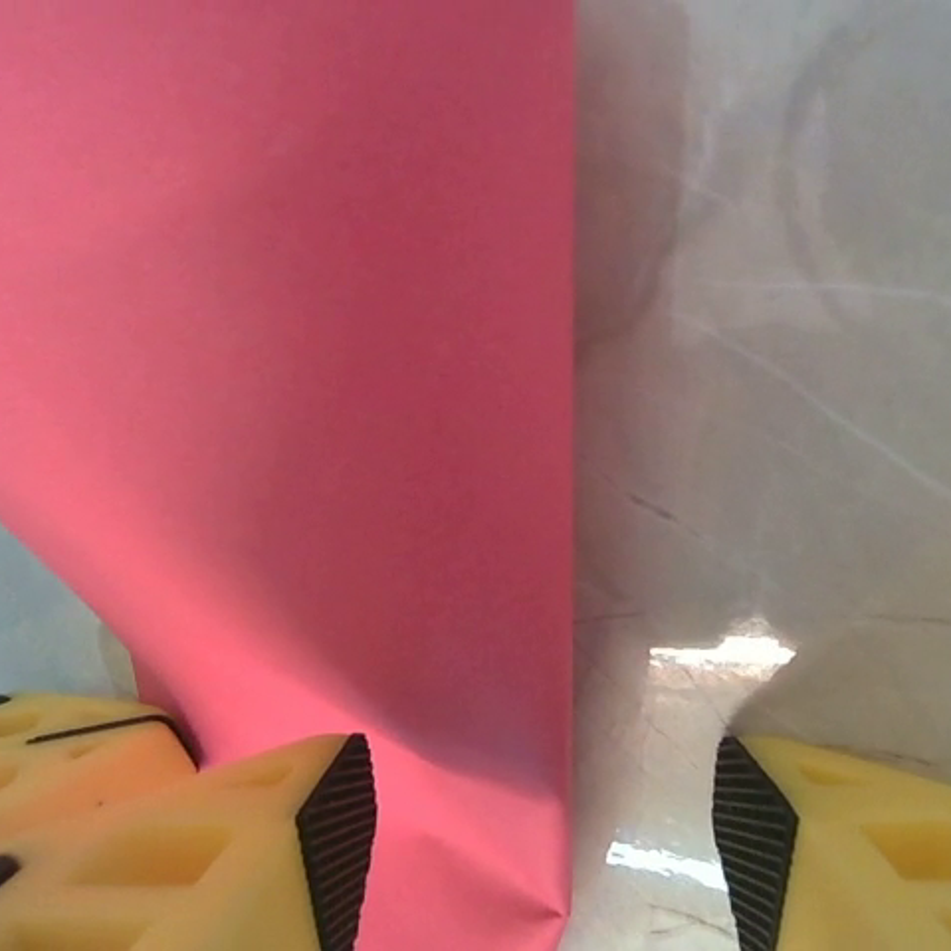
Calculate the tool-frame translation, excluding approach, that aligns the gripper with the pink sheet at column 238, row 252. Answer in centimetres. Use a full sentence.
The gripper should go 3.6 centimetres to the left and 5.6 centimetres up.
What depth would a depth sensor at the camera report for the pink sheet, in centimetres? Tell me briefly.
I'd say 9.0 centimetres.
